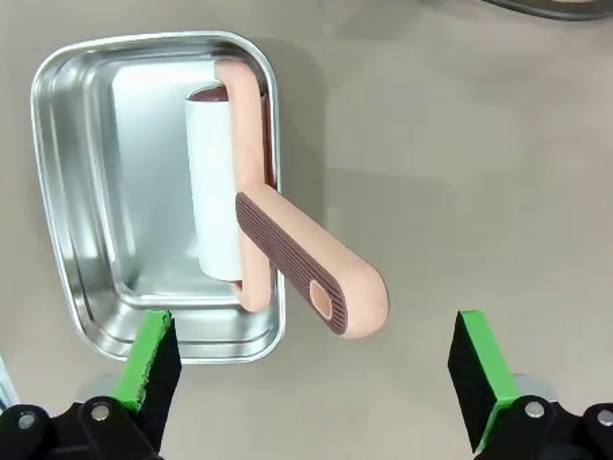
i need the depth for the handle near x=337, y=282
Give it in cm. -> Depth: 15.1 cm.
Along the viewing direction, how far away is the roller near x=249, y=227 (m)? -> Maybe 0.226 m.
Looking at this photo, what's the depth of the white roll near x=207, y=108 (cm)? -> Maybe 23.7 cm.
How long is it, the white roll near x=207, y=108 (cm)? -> Looks like 10.6 cm.
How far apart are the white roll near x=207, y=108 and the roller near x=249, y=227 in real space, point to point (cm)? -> Approximately 6.4 cm.
